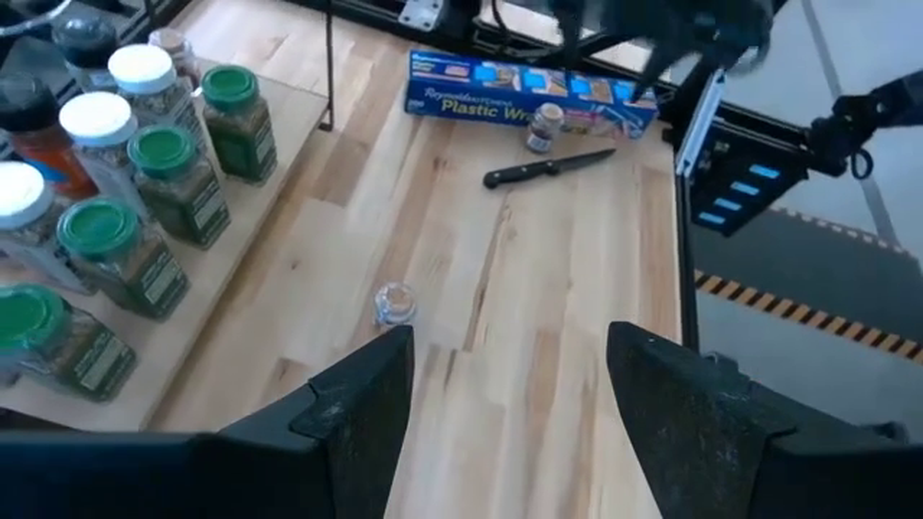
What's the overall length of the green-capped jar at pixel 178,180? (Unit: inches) about 4.3 inches
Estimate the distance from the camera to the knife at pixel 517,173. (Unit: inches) about 23.3 inches
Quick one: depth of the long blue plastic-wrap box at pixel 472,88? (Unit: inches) about 23.3 inches
